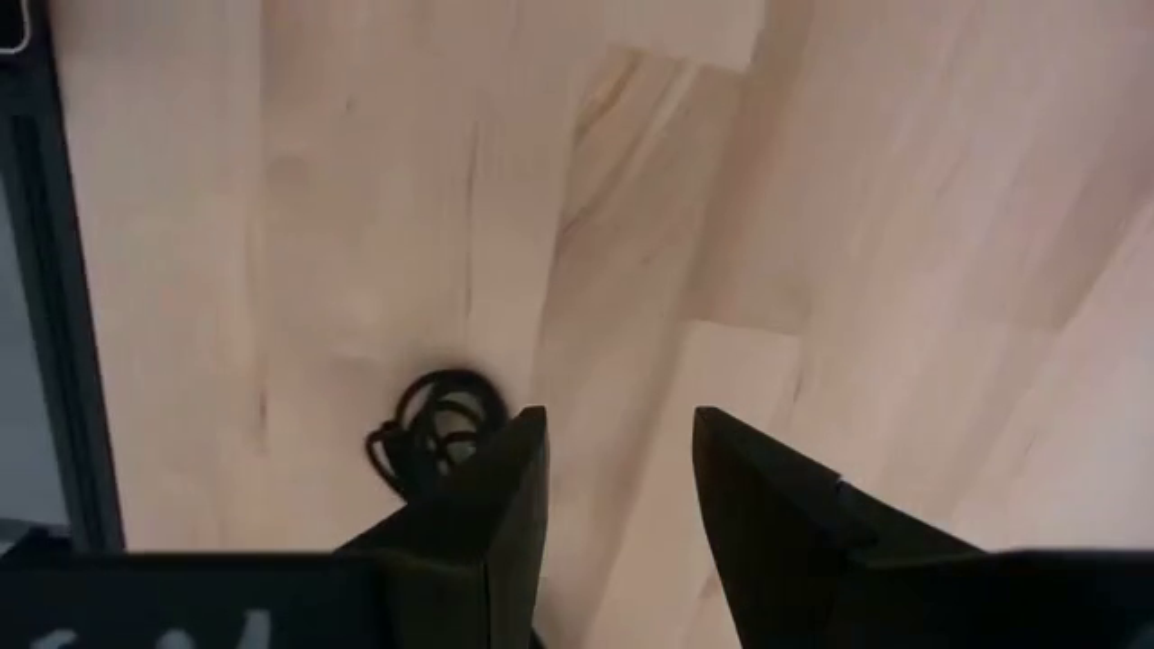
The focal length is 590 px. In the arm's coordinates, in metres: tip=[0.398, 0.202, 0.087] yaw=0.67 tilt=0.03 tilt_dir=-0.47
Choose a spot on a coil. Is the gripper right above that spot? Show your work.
Coil: at (433, 428)
Going straight down, the gripper lands at: (602, 282)
Gap right in the image ~ -0.058 m
Gap up in the image ~ -0.052 m
Image right, in the arm's axes = (cos(yaw), sin(yaw)) = (cos(0.67), sin(0.67)) = (0.784, 0.621)
Image up, in the arm's axes = (-sin(yaw), cos(yaw)) = (-0.621, 0.784)
Move = gap right * image right + gap up * image up = -0.058 * (0.784, 0.621) + (-0.052) * (-0.621, 0.784) = (-0.013, -0.077) m
New position = tip + move = (0.398, 0.202) + (-0.013, -0.077) = (0.385, 0.125) m
Distance to move = sqrt((-0.013)**2 + (-0.077)**2) = 0.078 m
Lined up (within 0.02 m)? 0.078 >= 0.02, so no
